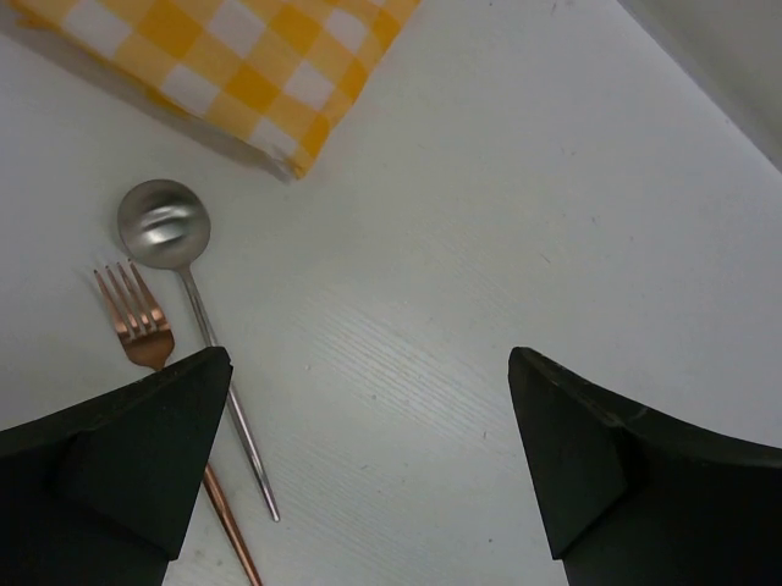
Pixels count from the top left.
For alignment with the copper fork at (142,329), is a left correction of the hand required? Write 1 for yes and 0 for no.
1
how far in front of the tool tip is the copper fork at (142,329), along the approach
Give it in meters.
Roughly 0.076 m.
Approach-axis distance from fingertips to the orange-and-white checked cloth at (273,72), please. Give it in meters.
0.206 m from the fingertips.
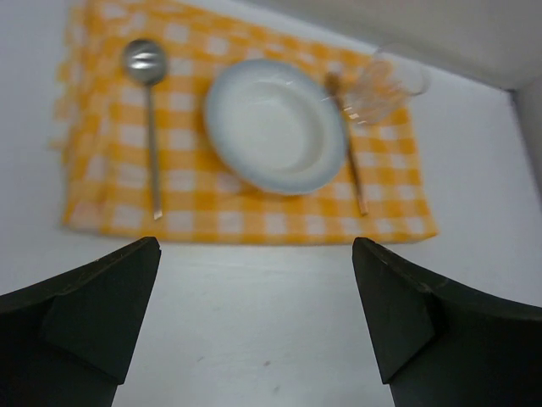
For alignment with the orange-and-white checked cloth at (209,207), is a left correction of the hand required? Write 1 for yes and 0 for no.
1
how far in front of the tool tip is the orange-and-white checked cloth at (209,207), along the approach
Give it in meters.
Roughly 0.142 m.
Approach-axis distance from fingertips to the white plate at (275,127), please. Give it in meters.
0.261 m from the fingertips.
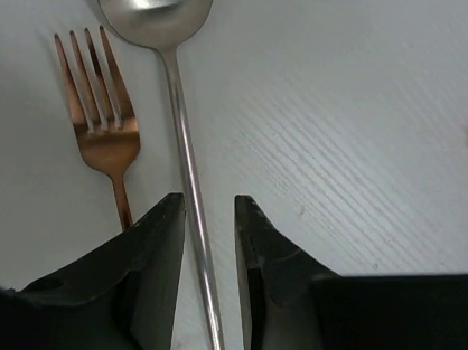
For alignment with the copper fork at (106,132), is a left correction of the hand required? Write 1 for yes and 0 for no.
1
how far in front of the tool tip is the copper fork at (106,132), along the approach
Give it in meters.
Roughly 0.042 m.
